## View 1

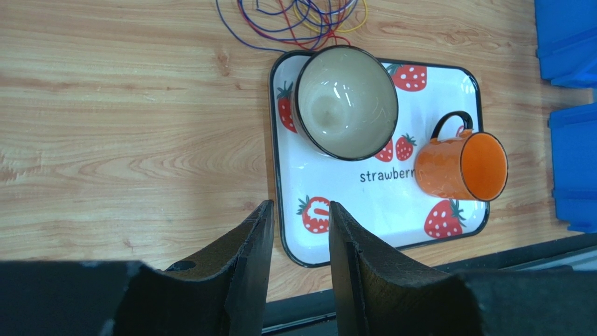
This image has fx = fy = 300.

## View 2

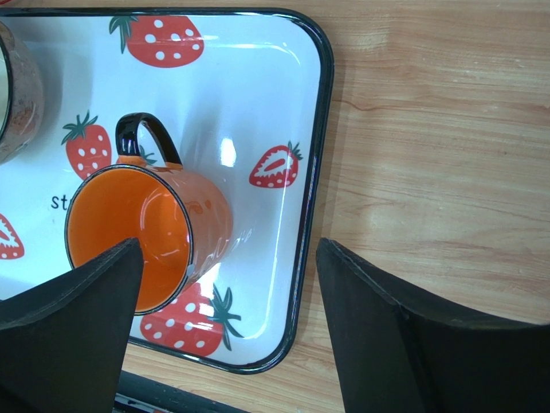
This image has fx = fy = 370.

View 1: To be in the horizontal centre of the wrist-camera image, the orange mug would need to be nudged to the left.
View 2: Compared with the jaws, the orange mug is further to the left in the image.
